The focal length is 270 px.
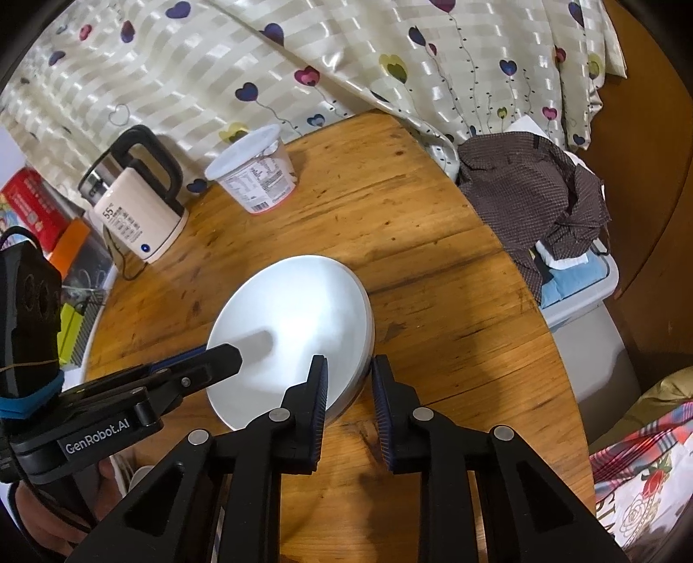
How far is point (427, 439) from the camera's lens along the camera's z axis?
68 millimetres

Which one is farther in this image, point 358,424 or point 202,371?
point 358,424

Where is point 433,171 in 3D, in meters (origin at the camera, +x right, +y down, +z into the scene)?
(0.098, -0.136, 0.263)

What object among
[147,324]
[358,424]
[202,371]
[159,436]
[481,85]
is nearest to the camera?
[202,371]

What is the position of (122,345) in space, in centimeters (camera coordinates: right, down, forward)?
(-38.4, 8.8, 33.2)

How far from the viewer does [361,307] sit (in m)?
0.137

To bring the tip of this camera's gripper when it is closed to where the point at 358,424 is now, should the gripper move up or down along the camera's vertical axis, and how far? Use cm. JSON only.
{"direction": "down", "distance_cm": 4.9}

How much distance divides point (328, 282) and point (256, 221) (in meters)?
0.224

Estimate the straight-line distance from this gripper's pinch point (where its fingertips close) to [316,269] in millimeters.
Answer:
66

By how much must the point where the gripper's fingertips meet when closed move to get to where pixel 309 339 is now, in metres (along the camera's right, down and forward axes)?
(-0.025, -0.007, 0.041)

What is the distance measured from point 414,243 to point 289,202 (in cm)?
18.8

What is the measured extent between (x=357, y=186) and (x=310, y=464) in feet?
0.957

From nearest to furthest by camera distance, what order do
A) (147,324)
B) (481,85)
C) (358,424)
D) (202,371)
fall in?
(202,371) < (358,424) < (147,324) < (481,85)

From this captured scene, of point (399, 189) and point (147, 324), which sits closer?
point (399, 189)

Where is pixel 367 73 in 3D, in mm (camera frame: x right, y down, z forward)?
(43, -434, 390)

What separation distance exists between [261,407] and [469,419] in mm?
127

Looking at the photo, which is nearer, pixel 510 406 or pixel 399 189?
pixel 510 406

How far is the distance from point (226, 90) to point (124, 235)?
351mm

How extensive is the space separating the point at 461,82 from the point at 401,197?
18.56 inches

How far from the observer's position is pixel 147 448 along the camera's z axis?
0.206m

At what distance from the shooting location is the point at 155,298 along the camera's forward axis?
0.349m

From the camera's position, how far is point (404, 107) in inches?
17.64

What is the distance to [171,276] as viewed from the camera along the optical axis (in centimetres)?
36.1

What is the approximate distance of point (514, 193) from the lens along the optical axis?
430 mm

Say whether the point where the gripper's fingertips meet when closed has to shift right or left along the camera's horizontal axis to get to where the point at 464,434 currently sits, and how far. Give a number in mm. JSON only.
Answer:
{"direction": "right", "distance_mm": 34}

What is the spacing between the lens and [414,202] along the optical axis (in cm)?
24.7

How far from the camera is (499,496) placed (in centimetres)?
4.5
